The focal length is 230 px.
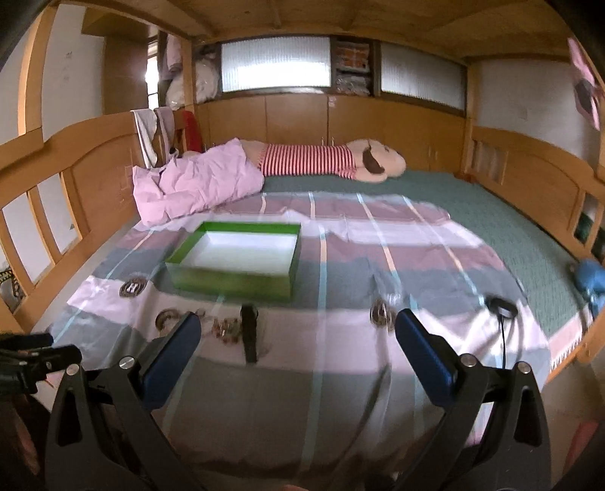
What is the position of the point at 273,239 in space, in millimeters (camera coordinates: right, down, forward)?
(-66, -18, 611)

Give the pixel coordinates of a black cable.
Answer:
(501, 308)

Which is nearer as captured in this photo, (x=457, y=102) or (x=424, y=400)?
(x=424, y=400)

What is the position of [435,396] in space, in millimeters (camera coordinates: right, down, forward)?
(51, 57, 63)

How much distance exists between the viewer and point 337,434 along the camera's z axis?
0.232 metres

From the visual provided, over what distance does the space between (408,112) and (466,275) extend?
4.109 ft

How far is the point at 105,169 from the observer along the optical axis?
1.895ft

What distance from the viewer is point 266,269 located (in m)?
0.543

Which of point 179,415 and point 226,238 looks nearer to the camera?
point 179,415

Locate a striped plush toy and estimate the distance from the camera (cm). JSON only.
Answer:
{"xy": [333, 161], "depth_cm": 119.5}

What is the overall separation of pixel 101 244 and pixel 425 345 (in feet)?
2.920

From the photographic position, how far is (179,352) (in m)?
0.084

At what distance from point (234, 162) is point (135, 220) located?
1.603ft

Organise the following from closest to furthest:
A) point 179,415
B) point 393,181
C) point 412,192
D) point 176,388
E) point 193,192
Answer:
point 179,415, point 176,388, point 193,192, point 412,192, point 393,181

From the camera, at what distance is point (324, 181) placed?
1130 mm

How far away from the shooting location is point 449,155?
53.72 inches

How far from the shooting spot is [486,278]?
1.519 feet

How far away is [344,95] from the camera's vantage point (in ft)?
3.956

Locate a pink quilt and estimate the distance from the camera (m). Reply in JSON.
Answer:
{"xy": [197, 185], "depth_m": 0.813}

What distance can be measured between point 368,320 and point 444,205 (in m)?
0.796
